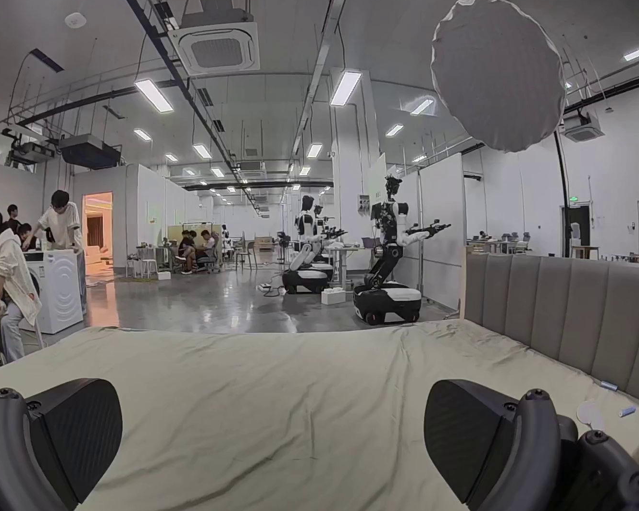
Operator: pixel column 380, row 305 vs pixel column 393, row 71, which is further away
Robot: pixel column 393, row 71
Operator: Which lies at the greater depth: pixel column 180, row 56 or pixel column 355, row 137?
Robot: pixel column 355, row 137
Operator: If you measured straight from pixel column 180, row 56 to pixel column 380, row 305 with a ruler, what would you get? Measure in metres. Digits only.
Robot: 3.81
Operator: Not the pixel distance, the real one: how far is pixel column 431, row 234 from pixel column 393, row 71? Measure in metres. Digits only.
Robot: 5.80
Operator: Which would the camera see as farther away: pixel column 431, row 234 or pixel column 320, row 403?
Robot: pixel column 431, row 234
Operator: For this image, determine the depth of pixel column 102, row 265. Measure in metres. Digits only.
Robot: 6.26
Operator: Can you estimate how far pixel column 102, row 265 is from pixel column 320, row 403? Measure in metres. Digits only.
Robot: 8.43
